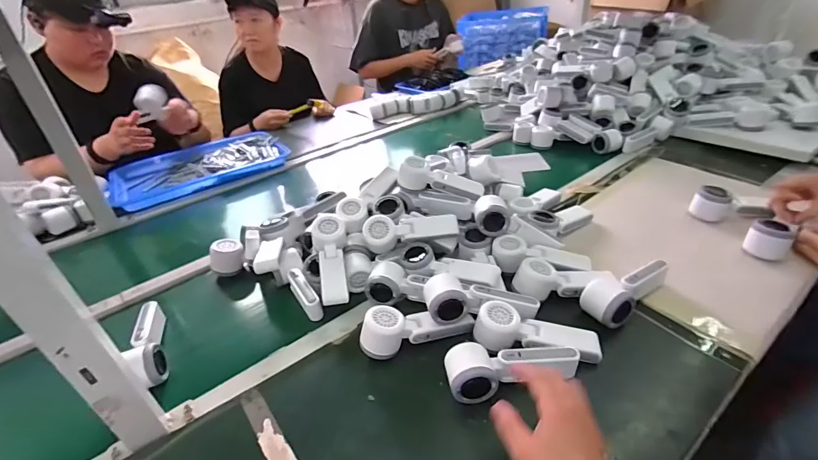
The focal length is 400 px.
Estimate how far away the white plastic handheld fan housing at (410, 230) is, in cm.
71.3
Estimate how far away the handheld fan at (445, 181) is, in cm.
76.7
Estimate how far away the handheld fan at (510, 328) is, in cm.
55.6
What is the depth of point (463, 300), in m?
0.568
